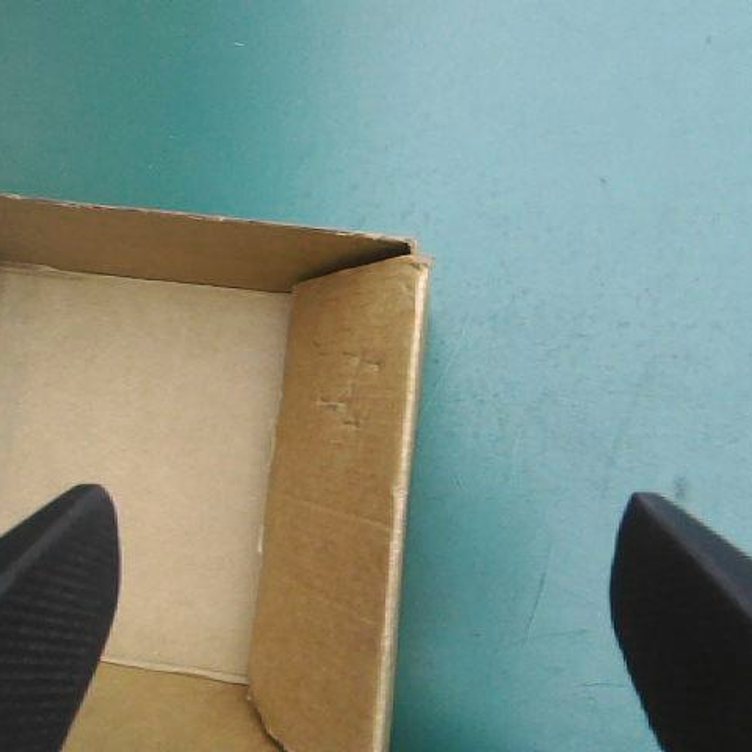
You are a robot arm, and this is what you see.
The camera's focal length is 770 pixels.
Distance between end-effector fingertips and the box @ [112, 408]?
10.9 in

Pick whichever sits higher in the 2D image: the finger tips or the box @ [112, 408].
the box @ [112, 408]

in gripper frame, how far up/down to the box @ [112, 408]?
3.5 in down

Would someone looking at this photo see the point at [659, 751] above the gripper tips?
no

